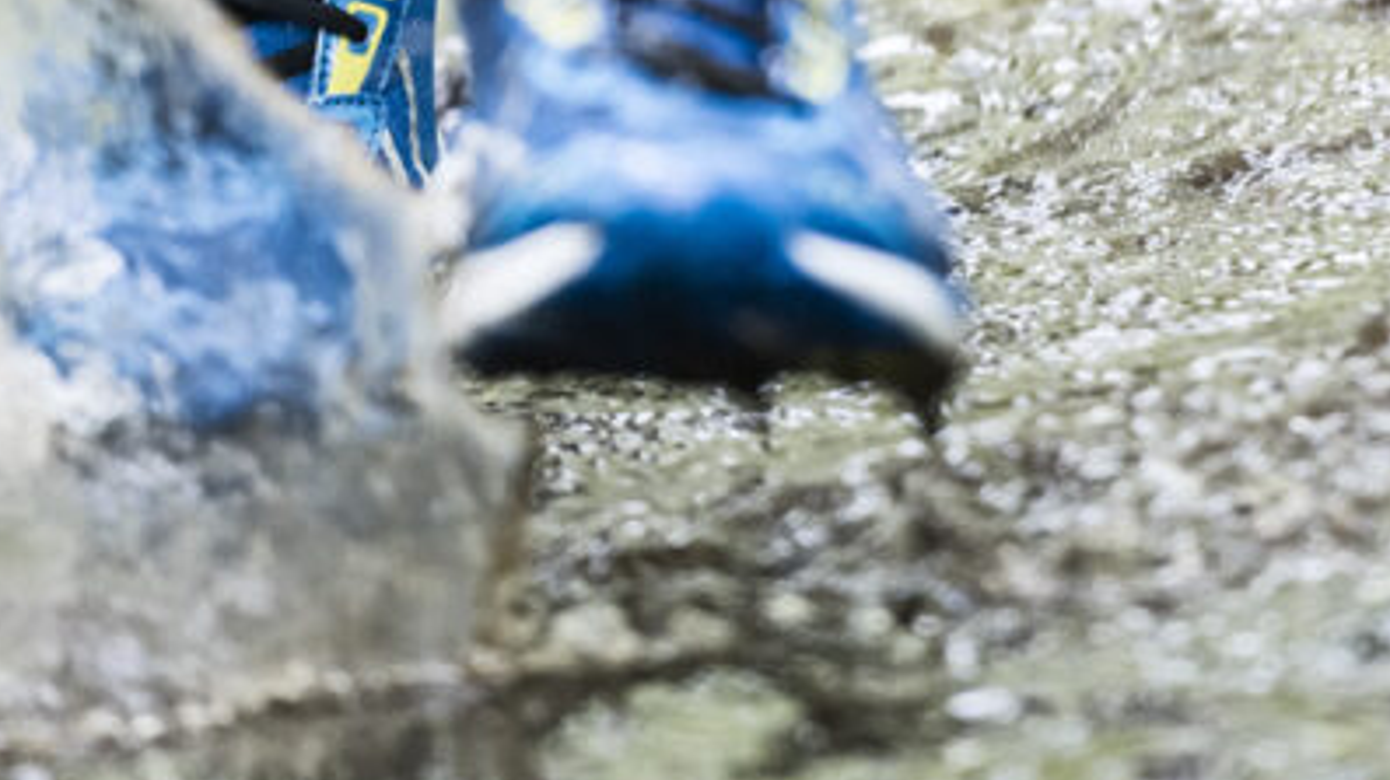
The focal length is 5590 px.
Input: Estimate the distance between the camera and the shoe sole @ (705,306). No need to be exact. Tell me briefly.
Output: Roughly 108 centimeters from the viewpoint.
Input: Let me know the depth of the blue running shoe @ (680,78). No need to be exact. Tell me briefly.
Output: About 111 centimeters from the camera.
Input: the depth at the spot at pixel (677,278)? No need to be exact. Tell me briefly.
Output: It's 107 centimeters away.
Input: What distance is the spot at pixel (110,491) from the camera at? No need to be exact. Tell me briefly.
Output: Roughly 114 centimeters from the viewpoint.
